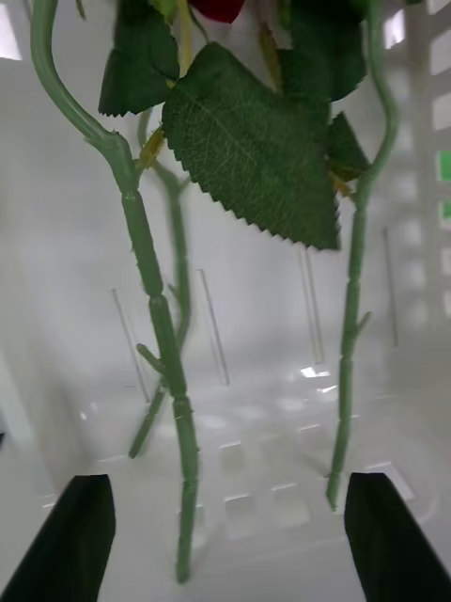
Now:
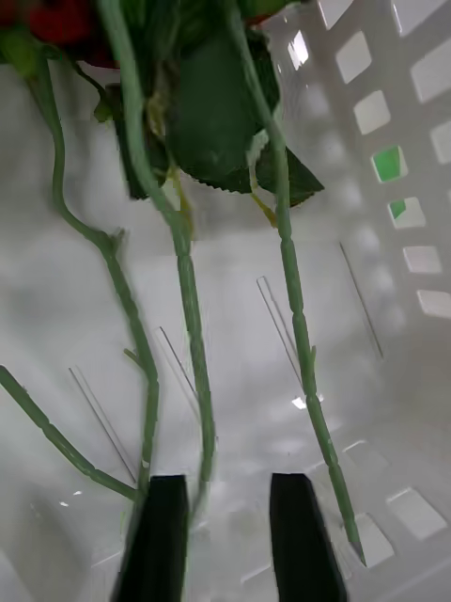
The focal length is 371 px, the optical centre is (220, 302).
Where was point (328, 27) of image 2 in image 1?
[431, 13]
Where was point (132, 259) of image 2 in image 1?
[190, 202]
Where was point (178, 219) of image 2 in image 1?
moved
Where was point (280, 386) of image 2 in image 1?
[296, 349]
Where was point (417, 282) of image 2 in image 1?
[448, 283]
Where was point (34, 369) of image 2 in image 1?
[83, 282]
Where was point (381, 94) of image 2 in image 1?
out of view
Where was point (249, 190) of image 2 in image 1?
moved
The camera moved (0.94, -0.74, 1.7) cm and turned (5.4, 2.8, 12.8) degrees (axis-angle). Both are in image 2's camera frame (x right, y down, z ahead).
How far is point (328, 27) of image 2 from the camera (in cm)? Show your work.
Match in image 1: (431, 13)
Lens distortion: small
With the camera's turn undone = (431, 13) rotated by (-5.4, -2.8, -12.8) degrees = (336, 37)
Disparity in y = 37 - 27 = 10 px
Pixels from centre = 37 - 302 = -265 px
Depth = (focal length * move down - pixels from centre * move ahead) / disparity = (371 * (-0.74) - (-265) * 1.7) / 10 = (-274.54 - (-450.5)) / 10 = 175.96 / 10 = 17.6 cm
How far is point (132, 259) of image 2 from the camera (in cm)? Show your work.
Match in image 1: (190, 202)
Lens distortion: small
With the camera's turn undone = (190, 202) rotated by (-5.4, -2.8, -12.8) degrees = (155, 249)
Disparity in x = 155 - 132 = 23 px
Pixels from centre = 155 - 220 = -65 px
Depth = (focal length * move right - pixels from centre * move ahead) / disparity = (371 * 0.94 - (-65) * 1.7) / 23 = (348.74 - (-110.5)) / 23 = 459.24 / 23 = 20.0 cm
